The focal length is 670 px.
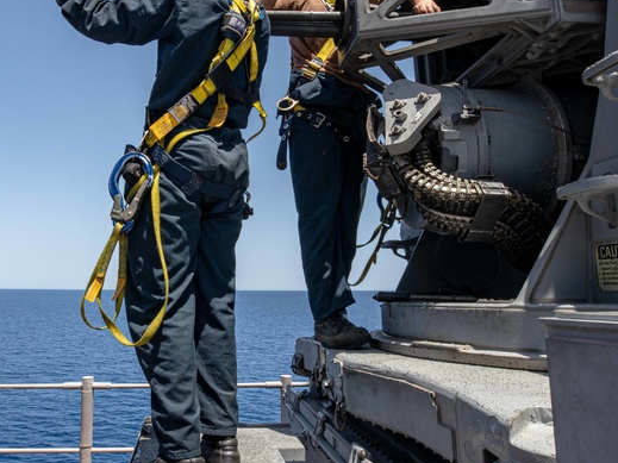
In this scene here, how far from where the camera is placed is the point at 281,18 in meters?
4.00

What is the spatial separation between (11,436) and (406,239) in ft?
68.0

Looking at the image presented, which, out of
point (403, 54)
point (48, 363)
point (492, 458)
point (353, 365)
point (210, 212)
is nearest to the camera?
point (492, 458)

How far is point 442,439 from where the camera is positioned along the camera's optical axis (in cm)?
245

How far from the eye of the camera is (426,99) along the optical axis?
3560 millimetres

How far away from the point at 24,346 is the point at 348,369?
59.7 meters

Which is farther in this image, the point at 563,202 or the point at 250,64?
the point at 563,202

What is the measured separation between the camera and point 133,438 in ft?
69.4

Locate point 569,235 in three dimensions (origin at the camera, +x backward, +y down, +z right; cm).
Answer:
(-310, 1, 111)

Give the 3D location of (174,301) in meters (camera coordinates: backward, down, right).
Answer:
(-2.60, 0.27, -0.53)

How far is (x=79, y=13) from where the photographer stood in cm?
259

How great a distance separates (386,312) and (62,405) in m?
28.1

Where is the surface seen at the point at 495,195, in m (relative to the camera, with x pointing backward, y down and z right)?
(-3.43, -0.18, 0.89)

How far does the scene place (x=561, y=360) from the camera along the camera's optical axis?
1.46 m

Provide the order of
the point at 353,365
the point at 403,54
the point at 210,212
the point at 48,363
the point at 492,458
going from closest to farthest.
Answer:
1. the point at 492,458
2. the point at 210,212
3. the point at 353,365
4. the point at 403,54
5. the point at 48,363

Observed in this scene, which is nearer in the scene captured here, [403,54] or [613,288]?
[613,288]

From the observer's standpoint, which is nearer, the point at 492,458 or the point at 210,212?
the point at 492,458

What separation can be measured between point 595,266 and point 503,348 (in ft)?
1.70

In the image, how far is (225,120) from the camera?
283 cm

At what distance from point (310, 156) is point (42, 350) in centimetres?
5508

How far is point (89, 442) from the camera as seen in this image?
5.28 m

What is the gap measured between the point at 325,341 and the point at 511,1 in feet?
6.87

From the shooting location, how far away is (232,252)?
2.92 meters
